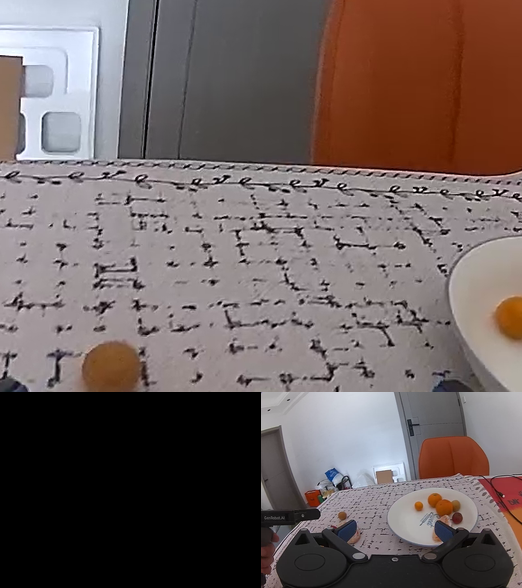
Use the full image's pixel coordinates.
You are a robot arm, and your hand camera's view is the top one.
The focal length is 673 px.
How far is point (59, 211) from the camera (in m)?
0.43
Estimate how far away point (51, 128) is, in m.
1.68
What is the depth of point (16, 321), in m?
0.33
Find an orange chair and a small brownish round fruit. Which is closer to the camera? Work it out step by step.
Orange chair: at (461, 78), depth ≈ 83.9 cm
Small brownish round fruit: at (112, 369), depth ≈ 28.4 cm
Compare the depths: 28.4 < 83.9
Closer to the camera: small brownish round fruit
